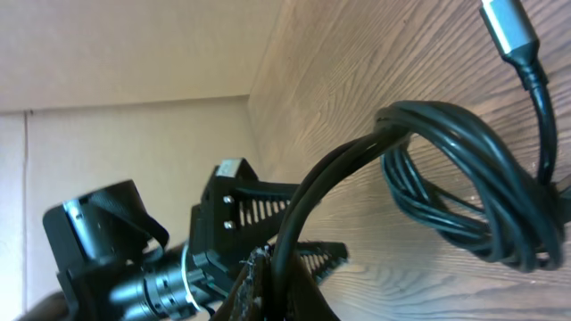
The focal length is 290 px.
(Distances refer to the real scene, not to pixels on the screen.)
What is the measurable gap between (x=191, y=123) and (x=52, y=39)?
1.449 feet

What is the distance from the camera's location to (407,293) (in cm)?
39.9

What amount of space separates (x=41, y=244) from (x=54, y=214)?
655 millimetres

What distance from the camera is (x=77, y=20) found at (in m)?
0.522

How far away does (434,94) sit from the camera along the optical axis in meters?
0.299

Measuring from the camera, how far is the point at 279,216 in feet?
0.617

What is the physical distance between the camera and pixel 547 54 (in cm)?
20.6

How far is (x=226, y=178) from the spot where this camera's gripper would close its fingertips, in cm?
12.5

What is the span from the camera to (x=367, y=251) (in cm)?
47.3

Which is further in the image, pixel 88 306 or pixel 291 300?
pixel 88 306

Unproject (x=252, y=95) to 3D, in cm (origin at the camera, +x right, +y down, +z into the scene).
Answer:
(-9.6, -20.3, 93.1)

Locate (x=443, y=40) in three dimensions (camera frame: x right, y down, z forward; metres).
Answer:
(0.156, -0.115, 0.279)

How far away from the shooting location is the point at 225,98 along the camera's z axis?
101.3 cm

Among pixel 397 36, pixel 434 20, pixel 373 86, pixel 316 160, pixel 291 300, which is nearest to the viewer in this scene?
pixel 291 300

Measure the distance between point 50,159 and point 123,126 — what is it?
0.201 m

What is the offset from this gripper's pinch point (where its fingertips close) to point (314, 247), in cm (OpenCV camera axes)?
(3.0, 4.9, 17.9)

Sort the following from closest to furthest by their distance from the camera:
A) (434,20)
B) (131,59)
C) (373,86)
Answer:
(434,20), (373,86), (131,59)

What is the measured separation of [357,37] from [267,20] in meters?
0.310

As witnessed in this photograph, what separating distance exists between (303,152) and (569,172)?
18.07 inches

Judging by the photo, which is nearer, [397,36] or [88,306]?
[88,306]

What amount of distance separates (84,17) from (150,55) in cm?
15.3

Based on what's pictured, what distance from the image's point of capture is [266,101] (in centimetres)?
82.3

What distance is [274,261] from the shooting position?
0.258 ft

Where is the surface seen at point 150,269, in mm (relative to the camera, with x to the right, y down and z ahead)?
(-107, 89, 231)

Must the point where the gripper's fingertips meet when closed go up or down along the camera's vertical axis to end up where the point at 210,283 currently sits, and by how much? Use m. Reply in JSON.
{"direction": "down", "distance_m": 0.049}

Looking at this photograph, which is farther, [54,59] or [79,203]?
[54,59]

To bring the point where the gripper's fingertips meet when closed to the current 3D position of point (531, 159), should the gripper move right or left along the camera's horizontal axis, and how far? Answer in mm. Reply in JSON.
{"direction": "right", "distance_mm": 197}
